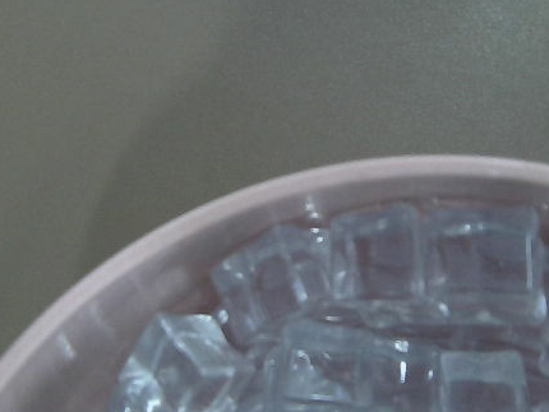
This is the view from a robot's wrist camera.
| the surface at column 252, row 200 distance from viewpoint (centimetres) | 13.4 |
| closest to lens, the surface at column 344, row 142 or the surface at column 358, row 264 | surface at column 358, row 264 |
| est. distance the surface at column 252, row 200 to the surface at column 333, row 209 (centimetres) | 1.9 |
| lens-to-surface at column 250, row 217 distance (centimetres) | 13.5 |
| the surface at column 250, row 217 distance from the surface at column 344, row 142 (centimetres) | 7.5 |
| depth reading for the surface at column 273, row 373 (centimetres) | 14.0 |
